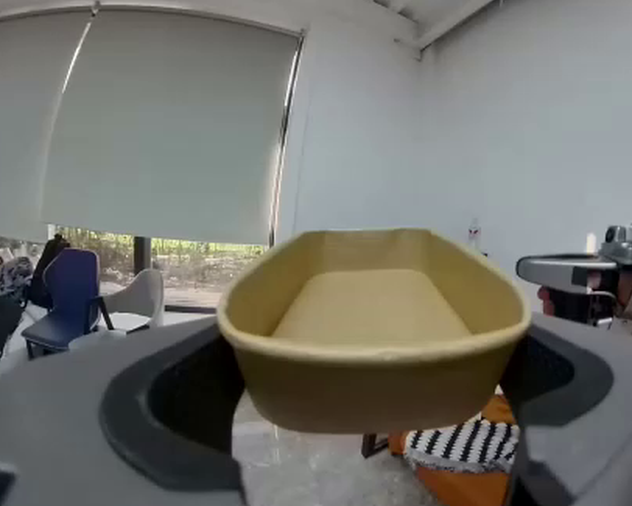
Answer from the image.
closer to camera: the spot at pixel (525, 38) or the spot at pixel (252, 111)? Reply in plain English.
the spot at pixel (525, 38)
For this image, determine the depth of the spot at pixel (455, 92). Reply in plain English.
Around 119 cm.
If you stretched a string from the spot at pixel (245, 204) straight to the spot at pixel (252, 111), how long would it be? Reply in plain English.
About 65 cm.
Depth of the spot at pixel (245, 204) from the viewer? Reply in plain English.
Roughly 157 cm.
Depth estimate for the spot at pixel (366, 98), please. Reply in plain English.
Estimated at 143 cm.
